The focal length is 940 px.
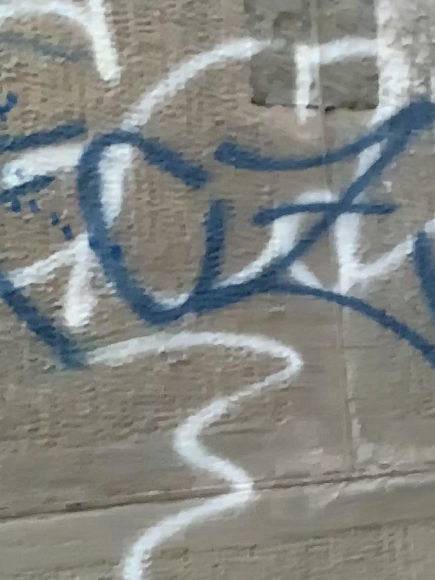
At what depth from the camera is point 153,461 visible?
1.13 m

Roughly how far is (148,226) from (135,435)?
0.25 metres

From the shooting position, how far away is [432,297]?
1.26m

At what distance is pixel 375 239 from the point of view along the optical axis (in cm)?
126

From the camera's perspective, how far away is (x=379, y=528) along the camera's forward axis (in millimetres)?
1196

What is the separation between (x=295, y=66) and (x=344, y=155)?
132 mm

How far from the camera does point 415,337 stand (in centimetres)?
125

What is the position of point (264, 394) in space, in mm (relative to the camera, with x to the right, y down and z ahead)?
(59, 133, 1183)

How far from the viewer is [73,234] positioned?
114cm

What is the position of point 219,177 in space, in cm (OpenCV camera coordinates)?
(0, -14, 120)

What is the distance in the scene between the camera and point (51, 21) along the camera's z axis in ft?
3.86

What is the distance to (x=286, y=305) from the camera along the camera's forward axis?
1209 millimetres

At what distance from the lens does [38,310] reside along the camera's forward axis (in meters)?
1.12

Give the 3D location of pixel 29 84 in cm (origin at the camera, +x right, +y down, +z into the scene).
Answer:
(-22, -24, 116)
